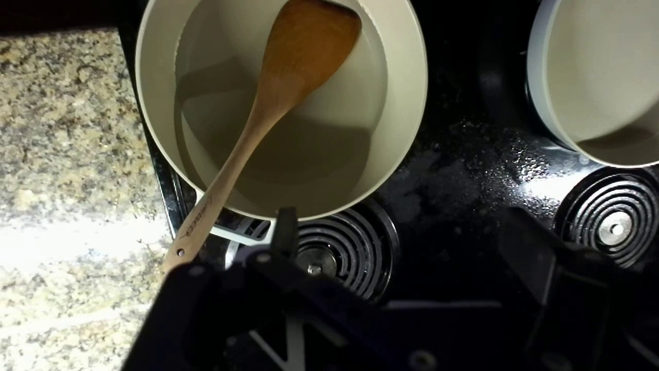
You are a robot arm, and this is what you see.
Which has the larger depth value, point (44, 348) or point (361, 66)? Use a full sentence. When point (44, 348) and point (361, 66) are compared by camera distance, the farther is point (44, 348).
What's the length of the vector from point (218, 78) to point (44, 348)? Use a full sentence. In the real scene, point (218, 78) and point (44, 348) are separated by 46.3 cm, point to point.
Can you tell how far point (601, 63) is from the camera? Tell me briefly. From the lens, point (601, 63) is about 48.2 cm away.
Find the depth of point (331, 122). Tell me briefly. By my estimate, point (331, 122) is 43.6 cm from the camera.
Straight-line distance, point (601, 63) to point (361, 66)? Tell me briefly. The straight-line distance between point (601, 63) and point (361, 66) is 31.8 cm.
